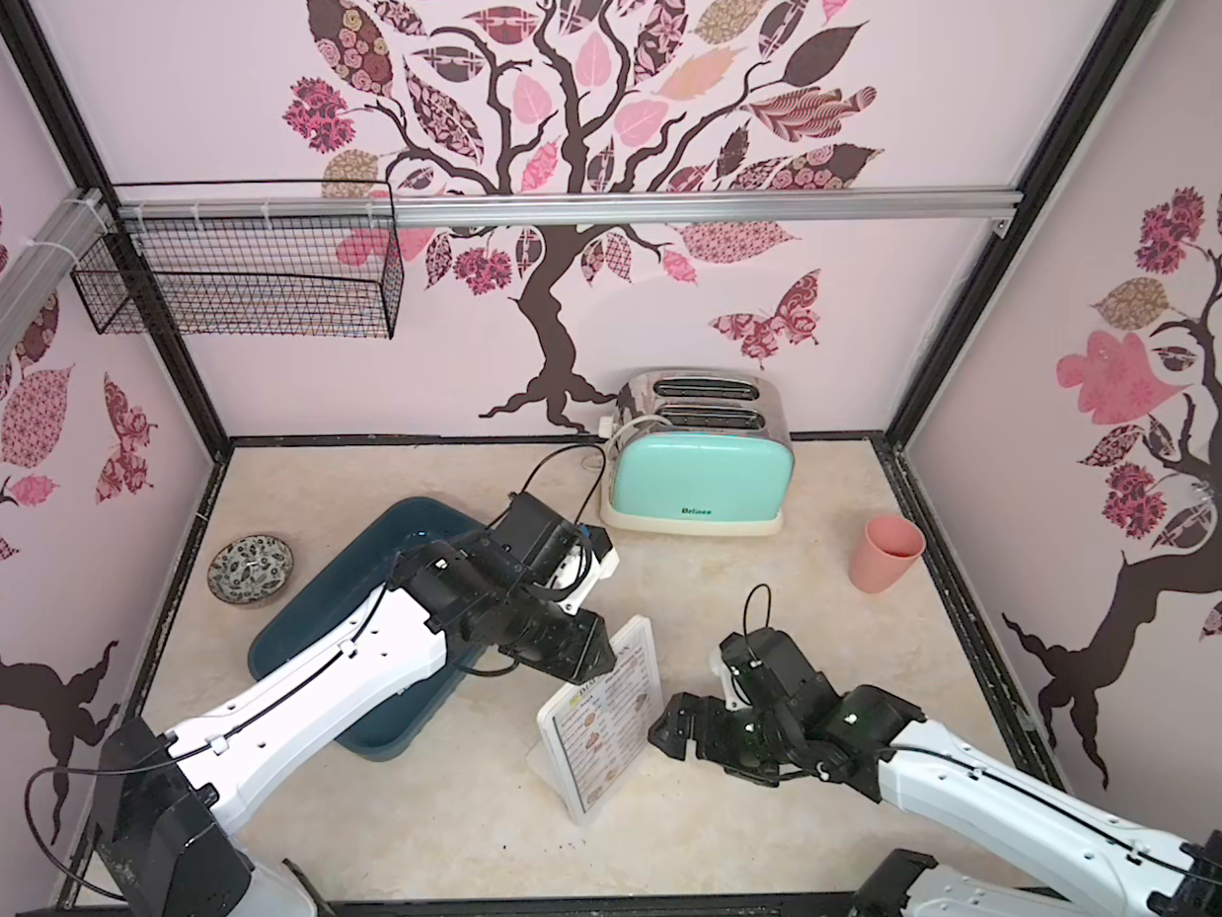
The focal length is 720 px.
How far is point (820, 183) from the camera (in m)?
0.952
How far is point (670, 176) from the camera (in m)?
0.943
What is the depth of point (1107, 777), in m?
0.851
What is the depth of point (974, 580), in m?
1.096
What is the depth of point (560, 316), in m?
1.117
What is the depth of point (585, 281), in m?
1.066
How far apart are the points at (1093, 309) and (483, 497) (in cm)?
84.0
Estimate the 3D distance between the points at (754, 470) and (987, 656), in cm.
43.0
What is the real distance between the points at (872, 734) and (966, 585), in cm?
65.9
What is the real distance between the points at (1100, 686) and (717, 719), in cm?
50.3
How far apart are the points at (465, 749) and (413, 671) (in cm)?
43.3
